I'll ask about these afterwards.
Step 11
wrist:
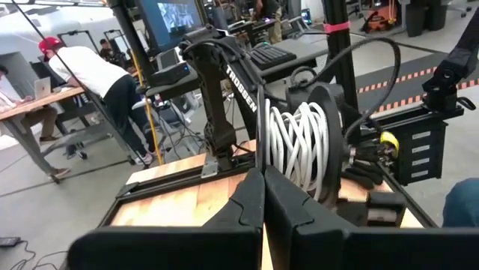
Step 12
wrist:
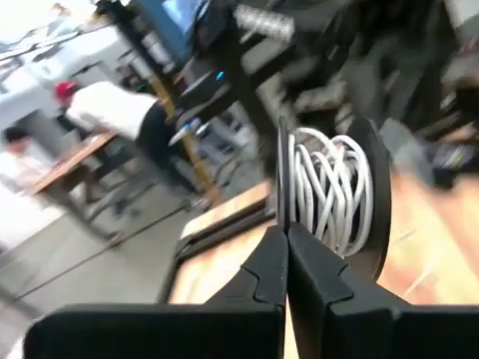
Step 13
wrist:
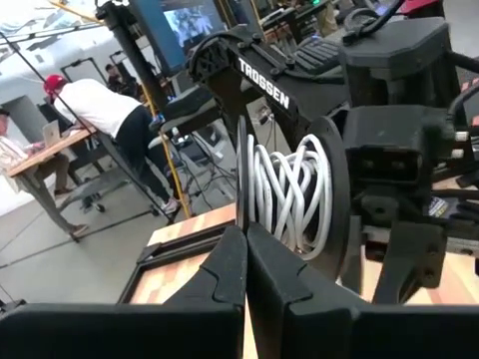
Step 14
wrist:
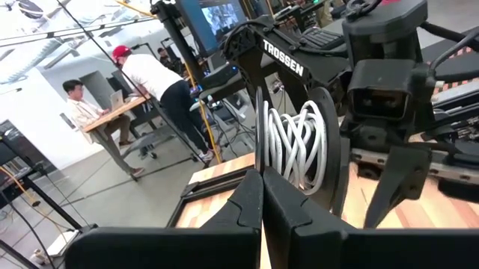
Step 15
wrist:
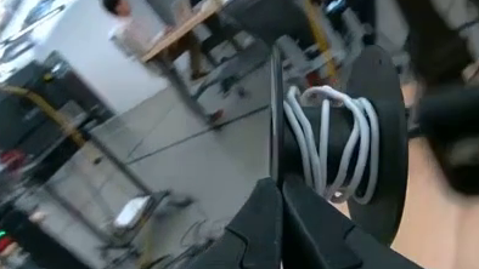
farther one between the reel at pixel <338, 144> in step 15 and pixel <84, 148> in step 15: pixel <84, 148> in step 15
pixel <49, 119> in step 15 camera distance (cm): 255.5
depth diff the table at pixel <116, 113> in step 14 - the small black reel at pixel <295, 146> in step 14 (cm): 277.0
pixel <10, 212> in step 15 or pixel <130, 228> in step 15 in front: pixel <10, 212> in step 15
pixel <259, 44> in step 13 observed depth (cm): 45.2
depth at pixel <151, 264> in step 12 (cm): 271.9
